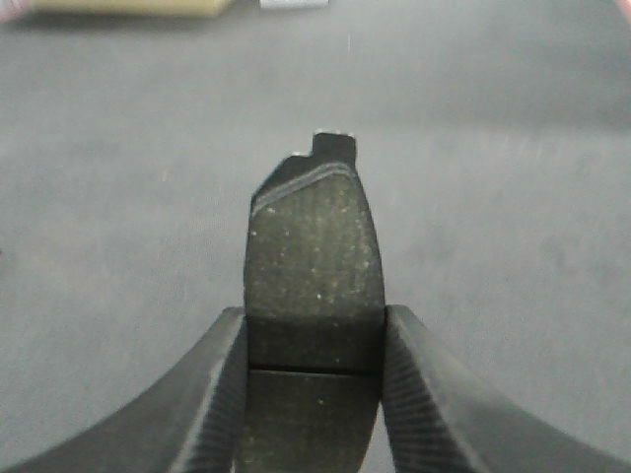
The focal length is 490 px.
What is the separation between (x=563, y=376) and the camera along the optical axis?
0.357 m

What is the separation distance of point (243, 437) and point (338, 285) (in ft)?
0.144

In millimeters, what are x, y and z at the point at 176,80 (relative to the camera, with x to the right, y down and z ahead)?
(-218, -224, 777)

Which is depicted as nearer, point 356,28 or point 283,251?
point 283,251

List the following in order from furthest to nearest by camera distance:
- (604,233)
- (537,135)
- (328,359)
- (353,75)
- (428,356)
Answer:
1. (353,75)
2. (537,135)
3. (604,233)
4. (328,359)
5. (428,356)

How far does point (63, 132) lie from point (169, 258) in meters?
0.329

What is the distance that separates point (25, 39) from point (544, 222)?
39.82 inches

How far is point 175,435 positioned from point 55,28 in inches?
45.43

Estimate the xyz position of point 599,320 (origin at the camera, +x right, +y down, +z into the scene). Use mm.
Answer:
(226, 79, 389)

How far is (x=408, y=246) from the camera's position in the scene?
0.463 metres

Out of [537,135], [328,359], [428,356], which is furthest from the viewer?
[537,135]

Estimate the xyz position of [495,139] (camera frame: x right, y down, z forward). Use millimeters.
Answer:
(216, -97, 582)

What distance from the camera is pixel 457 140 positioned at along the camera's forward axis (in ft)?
1.931

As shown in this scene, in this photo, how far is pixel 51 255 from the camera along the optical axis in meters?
0.498

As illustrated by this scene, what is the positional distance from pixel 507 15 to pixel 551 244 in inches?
22.68

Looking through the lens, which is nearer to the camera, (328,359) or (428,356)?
(428,356)

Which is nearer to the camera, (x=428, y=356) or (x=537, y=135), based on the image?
(x=428, y=356)

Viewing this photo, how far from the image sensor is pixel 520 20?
843 millimetres

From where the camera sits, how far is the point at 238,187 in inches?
21.80

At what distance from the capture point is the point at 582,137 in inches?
22.46

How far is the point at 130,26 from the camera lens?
98.2 centimetres

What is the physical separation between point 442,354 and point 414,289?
336 mm

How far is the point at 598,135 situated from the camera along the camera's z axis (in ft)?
1.873
